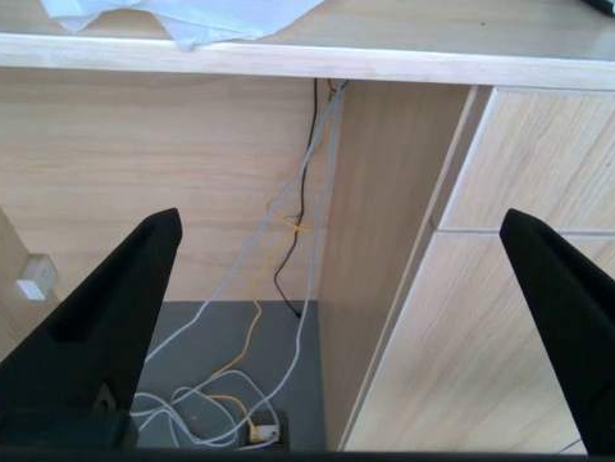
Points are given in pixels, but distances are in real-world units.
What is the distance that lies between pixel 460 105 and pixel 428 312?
0.21 meters

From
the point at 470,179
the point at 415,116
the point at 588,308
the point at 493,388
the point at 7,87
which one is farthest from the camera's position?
the point at 7,87

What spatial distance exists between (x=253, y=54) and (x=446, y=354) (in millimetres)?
403

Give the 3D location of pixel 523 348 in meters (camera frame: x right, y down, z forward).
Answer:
(0.248, 0.135, 0.489)

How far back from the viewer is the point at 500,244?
0.35 m

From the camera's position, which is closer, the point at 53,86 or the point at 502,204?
the point at 502,204

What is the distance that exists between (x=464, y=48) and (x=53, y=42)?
21.5cm

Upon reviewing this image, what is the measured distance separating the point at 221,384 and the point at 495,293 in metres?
0.83

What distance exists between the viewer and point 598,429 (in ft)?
0.29

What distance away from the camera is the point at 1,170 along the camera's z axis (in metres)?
0.89

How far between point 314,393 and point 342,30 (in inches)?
38.11

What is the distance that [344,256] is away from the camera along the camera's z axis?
0.77 metres

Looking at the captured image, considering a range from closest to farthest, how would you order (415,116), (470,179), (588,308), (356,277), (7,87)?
1. (588,308)
2. (470,179)
3. (415,116)
4. (356,277)
5. (7,87)

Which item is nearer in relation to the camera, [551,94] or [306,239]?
[551,94]

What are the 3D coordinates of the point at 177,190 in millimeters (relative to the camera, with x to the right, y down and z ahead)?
(-279, -86, 940)

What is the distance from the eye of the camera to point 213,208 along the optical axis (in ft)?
3.21

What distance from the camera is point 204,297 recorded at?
1.21 m

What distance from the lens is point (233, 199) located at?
37.87 inches

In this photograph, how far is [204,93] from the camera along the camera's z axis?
78.3cm

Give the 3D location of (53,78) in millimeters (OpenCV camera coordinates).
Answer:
(-440, -263, 760)

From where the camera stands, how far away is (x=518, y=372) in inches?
21.09

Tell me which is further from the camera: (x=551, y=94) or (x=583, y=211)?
(x=583, y=211)

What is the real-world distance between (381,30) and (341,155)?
0.55 meters
